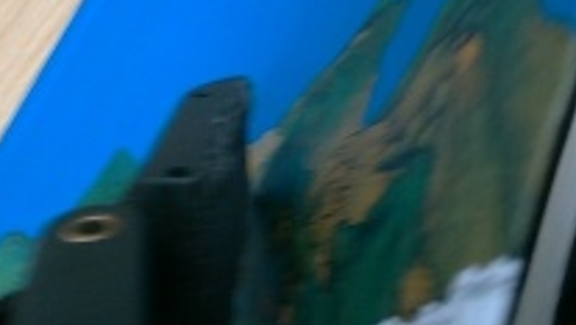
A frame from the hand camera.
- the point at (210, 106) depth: 4 in
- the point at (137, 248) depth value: 3 in
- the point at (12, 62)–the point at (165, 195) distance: 6 in
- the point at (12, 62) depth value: 9 in
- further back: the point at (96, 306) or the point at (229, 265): the point at (229, 265)
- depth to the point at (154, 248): 3 in
